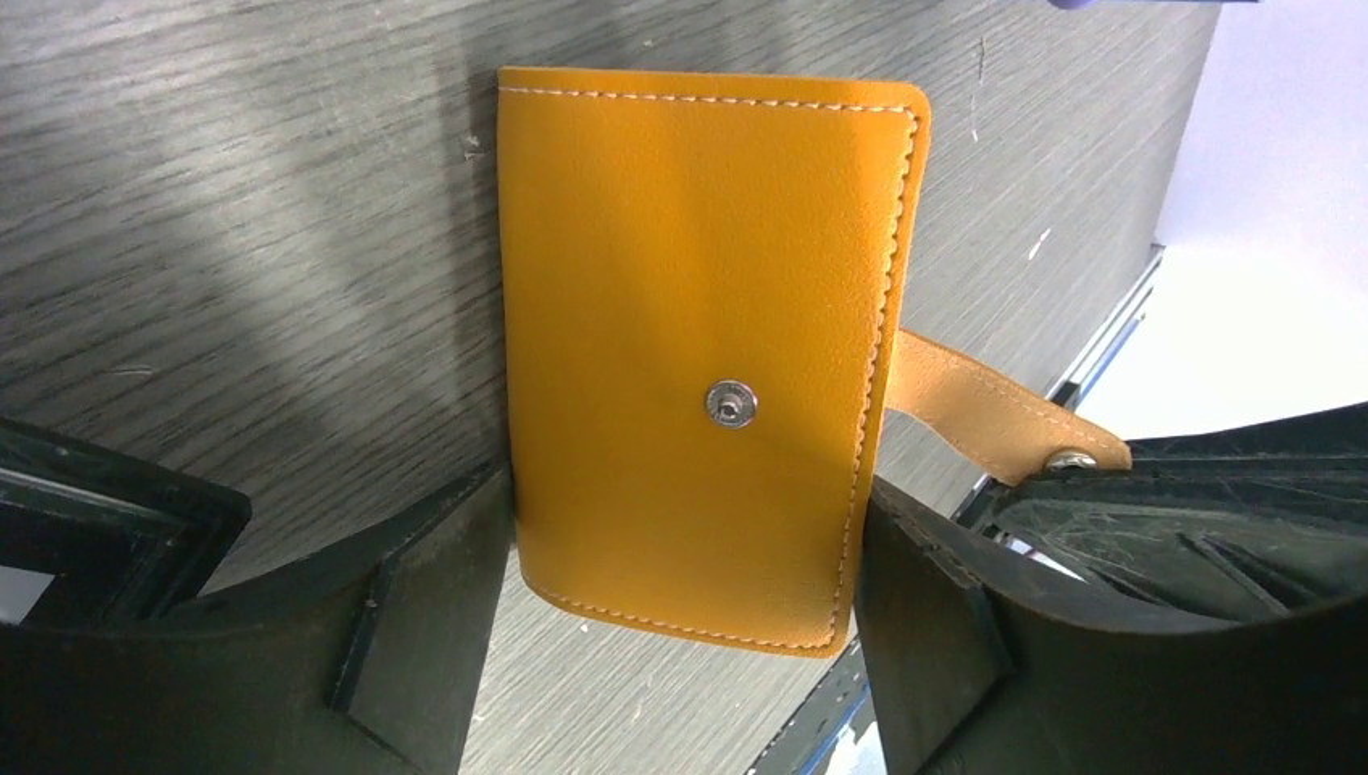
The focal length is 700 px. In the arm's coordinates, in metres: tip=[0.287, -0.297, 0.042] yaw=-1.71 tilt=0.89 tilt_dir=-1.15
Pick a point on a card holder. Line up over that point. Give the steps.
Card holder: at (710, 192)
Spot straight below the gripper: (669, 474)
Error right in the picture ~ -0.007 m (measured in the arm's xy plane; from this camera angle, the point appears right of the landing spot)
Error up in the picture ~ 0.062 m
Picture right, in the arm's axes = (cos(yaw), sin(yaw)) = (cos(-1.71), sin(-1.71)) = (-0.139, -0.990)
Picture up, in the arm's axes = (-sin(yaw), cos(yaw)) = (0.990, -0.139)
Move = error right * picture right + error up * picture up = -0.007 * (-0.139, -0.990) + 0.062 * (0.990, -0.139) = (0.062, -0.002) m
Target = tip + move = (0.287, -0.297) + (0.062, -0.002) = (0.349, -0.299) m
Length of the move = sqrt(0.062**2 + (-0.002)**2) = 0.062 m
Already lined up (within 0.02 m)? 0.062 >= 0.02, so no
